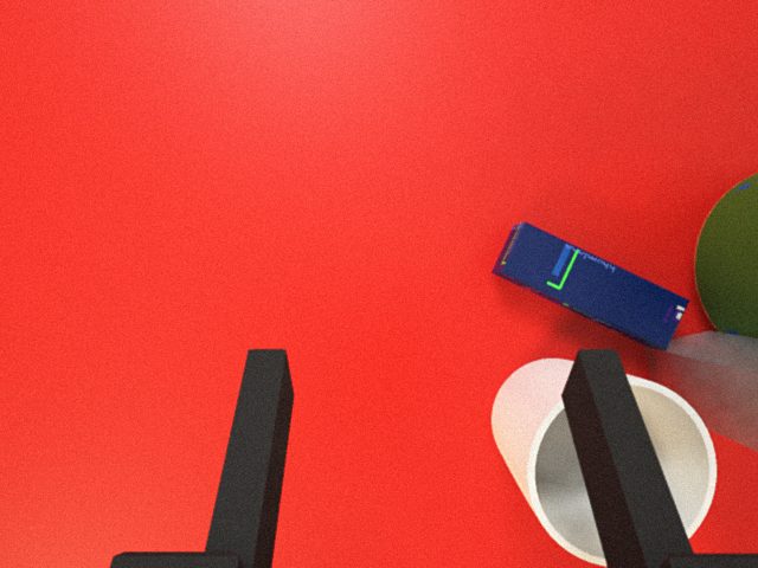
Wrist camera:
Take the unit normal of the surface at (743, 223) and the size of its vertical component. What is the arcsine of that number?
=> About 0 deg
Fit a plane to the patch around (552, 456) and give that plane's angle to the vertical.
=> About 90 deg
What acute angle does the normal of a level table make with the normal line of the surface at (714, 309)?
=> About 90 deg
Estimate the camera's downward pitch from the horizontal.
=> About 88 deg
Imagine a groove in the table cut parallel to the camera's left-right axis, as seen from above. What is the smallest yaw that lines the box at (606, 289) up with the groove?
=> About 25 deg
